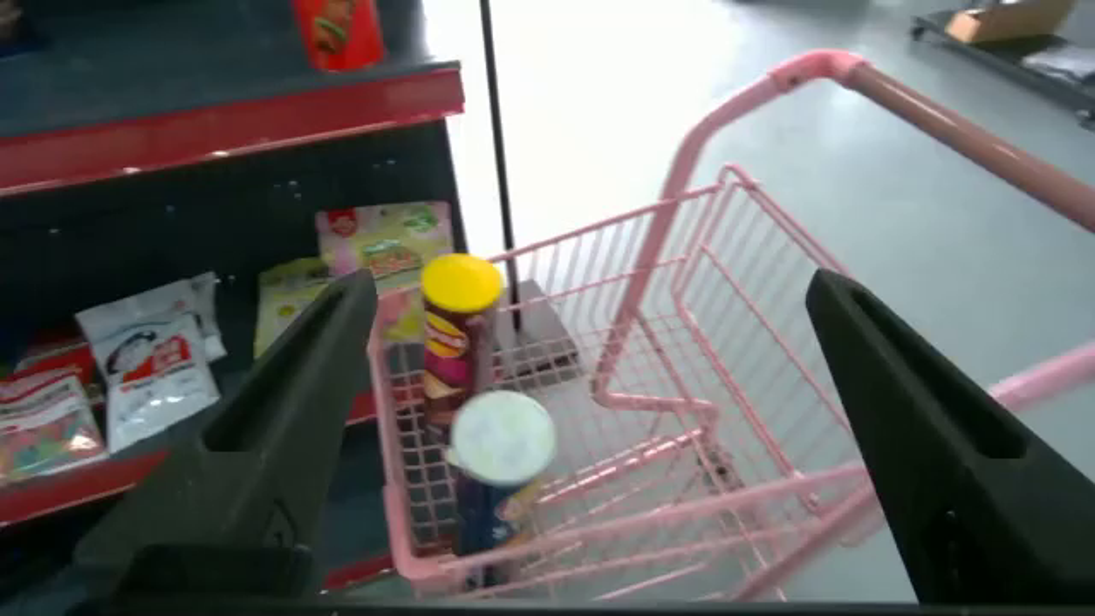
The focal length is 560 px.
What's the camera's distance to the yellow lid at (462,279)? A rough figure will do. 46 cm
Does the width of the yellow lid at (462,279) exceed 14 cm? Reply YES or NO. NO
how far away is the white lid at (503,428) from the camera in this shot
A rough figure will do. 37 cm
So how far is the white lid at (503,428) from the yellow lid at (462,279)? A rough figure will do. 15 cm
